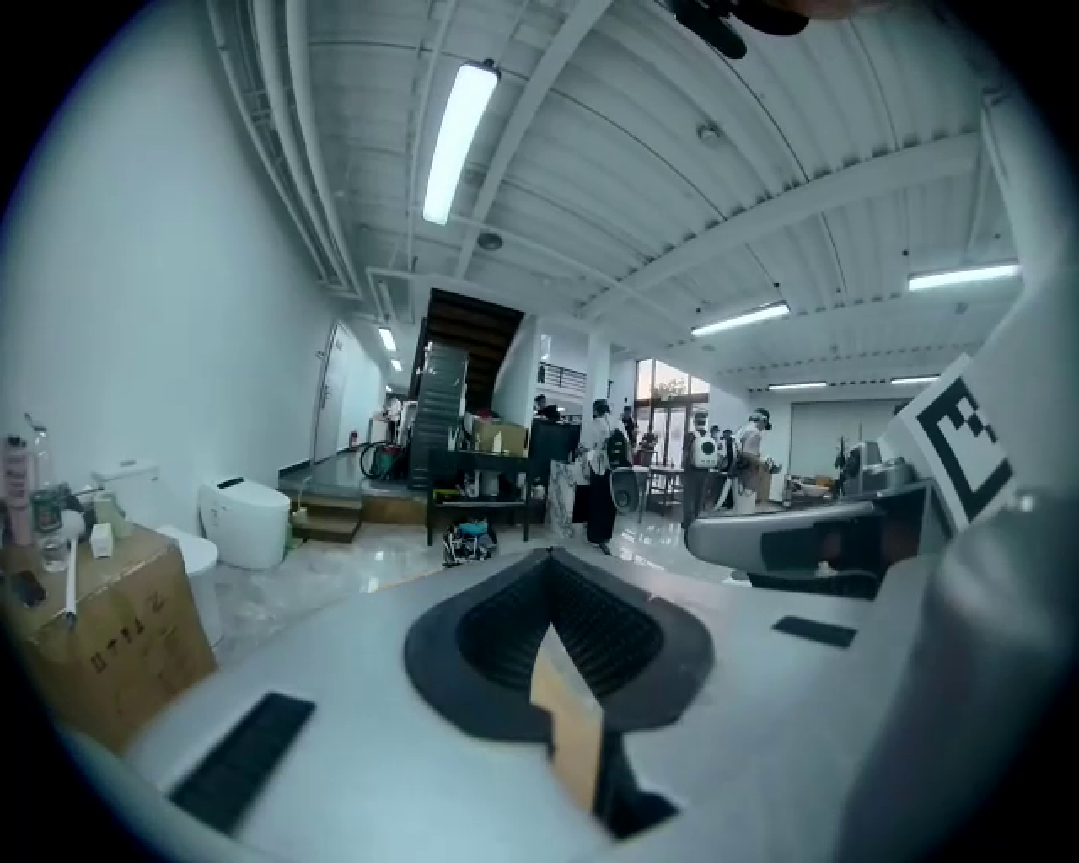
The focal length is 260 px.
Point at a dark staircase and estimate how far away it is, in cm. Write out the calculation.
Position in the image: (483, 344)
Opposite edges: (421, 332), (501, 363)
Size in pixels = sqrt((501 - 421)**2 + (363 - 332)**2) = 86 px
Real size ~ 128.9 cm
Distance from the camera = focal length * real size / size in pixels = 260 * 128.9 / 86 = 389.7 cm
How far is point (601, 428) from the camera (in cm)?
260.8
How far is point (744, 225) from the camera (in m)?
1.30
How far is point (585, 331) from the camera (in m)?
3.40
